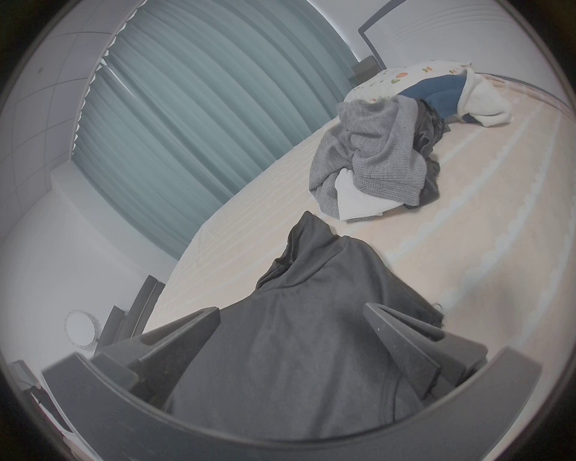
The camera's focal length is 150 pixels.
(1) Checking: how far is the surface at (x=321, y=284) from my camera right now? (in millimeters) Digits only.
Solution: 188
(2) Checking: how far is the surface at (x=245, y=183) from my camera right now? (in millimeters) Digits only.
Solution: 1471
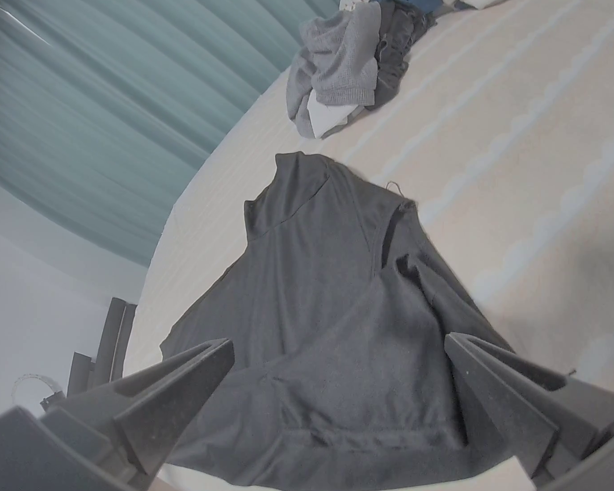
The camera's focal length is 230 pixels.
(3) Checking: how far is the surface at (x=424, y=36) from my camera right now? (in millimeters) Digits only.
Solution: 276
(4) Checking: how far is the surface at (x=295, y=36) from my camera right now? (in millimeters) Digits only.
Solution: 1068
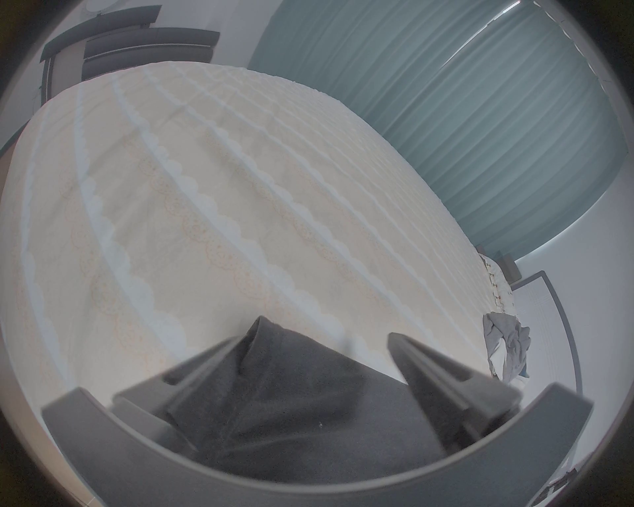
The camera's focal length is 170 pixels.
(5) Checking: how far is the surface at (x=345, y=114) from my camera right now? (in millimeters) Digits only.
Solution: 685
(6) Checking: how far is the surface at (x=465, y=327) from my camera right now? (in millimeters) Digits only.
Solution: 283
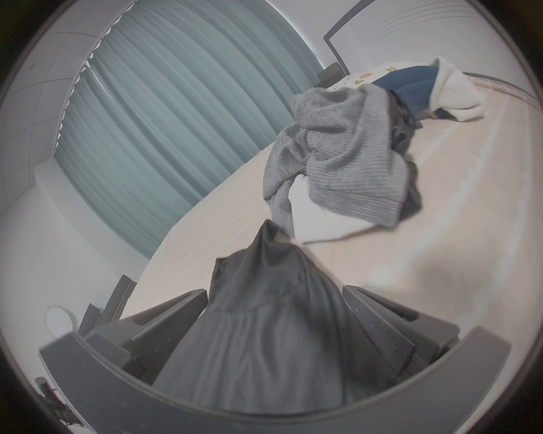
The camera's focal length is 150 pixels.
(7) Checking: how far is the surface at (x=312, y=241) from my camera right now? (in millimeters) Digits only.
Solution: 176
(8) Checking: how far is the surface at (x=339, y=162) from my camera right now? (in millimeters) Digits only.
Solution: 111
